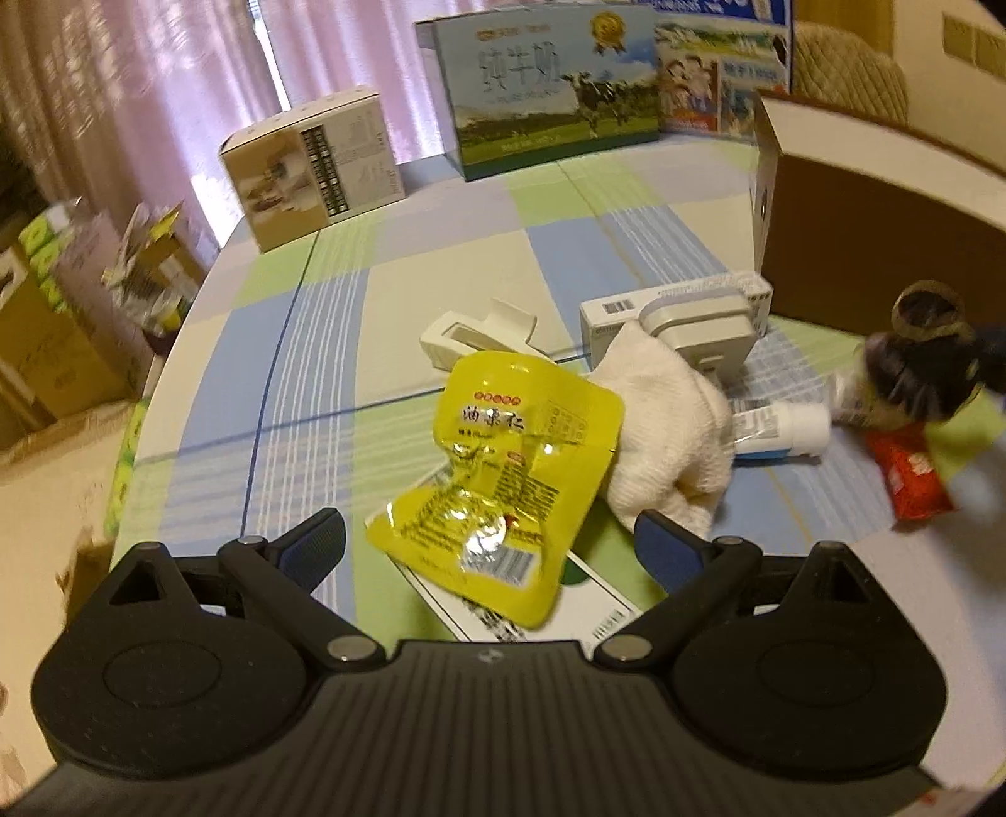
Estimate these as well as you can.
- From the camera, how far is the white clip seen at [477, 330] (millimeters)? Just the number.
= 281
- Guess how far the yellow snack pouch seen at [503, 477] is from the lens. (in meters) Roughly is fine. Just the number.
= 0.18
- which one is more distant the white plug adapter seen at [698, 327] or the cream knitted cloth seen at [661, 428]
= white plug adapter
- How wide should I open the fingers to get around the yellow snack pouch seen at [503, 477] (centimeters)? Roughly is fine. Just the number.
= 7
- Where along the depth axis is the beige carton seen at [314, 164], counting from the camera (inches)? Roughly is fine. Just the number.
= 17
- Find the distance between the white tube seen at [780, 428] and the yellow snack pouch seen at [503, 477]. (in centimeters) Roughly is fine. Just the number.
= 14
